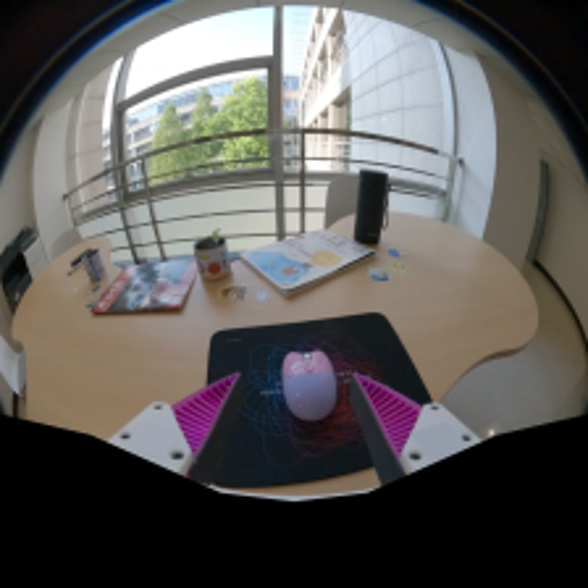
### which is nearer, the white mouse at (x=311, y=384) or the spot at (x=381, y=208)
the white mouse at (x=311, y=384)

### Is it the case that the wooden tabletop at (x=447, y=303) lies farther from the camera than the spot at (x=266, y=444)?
yes

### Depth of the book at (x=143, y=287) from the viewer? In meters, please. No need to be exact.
about 0.46 m

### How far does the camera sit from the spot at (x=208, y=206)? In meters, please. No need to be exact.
about 1.68 m

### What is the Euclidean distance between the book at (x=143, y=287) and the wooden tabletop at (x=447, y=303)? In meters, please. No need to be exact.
about 0.70 m

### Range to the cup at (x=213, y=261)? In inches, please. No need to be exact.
about 17 in

